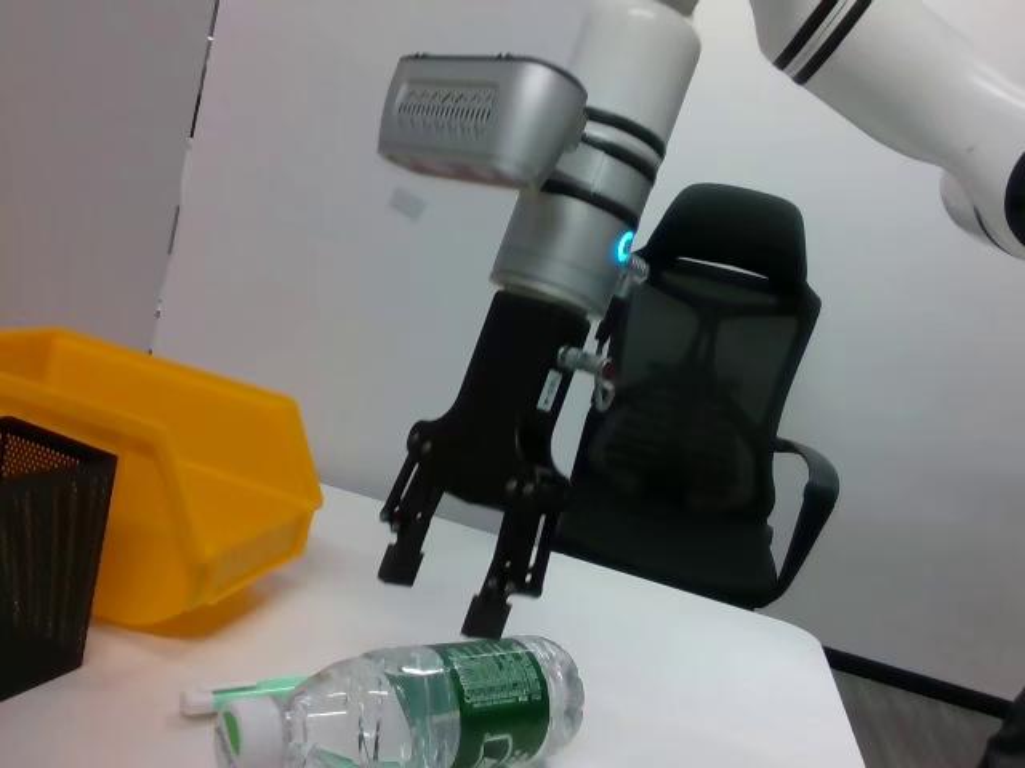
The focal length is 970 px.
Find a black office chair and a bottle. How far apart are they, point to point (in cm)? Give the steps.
Black office chair: pixel (705, 448), depth ≈ 229.9 cm
Bottle: pixel (418, 704), depth ≈ 42.4 cm
Difference across the image ≈ 51.5 cm
Depth difference = 229.9 - 42.4 = 187.5 cm
Straight-line distance = √(difference across the image² + depth difference²) = √(51.5² + 187.5²) = 194.4 cm
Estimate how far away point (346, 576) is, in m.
0.68
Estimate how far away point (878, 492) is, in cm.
269.6
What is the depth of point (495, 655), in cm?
46.5
